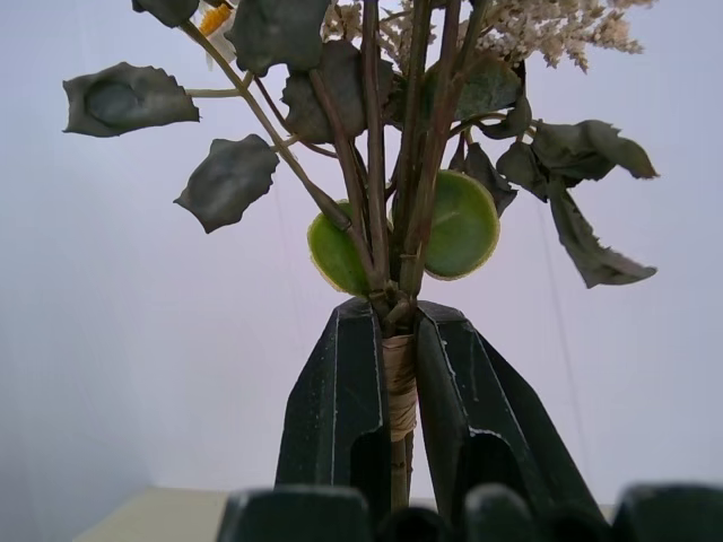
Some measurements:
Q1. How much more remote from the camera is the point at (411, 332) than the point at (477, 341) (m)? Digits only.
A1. 0.021

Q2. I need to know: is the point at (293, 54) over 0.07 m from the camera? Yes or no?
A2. Yes

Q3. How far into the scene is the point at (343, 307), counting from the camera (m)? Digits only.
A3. 0.094

